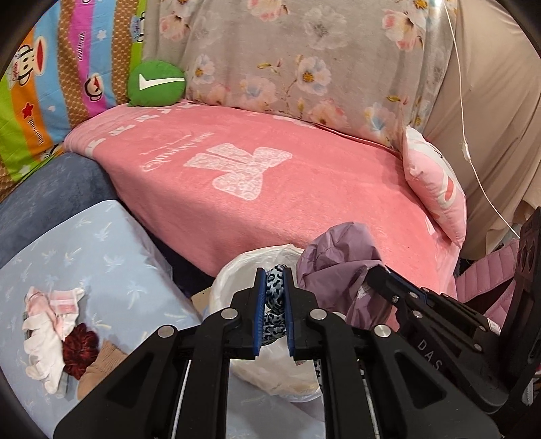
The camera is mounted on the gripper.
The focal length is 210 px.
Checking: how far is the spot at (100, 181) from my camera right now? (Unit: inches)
Around 21.1 in.

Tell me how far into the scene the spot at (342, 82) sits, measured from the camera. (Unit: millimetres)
Around 677 mm.

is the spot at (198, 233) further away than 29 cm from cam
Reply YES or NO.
YES.

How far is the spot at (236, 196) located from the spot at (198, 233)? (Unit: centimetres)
Around 12.9 cm.

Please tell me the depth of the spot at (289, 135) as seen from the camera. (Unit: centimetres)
Around 70.3 cm.

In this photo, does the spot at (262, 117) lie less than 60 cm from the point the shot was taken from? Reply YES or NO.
NO.

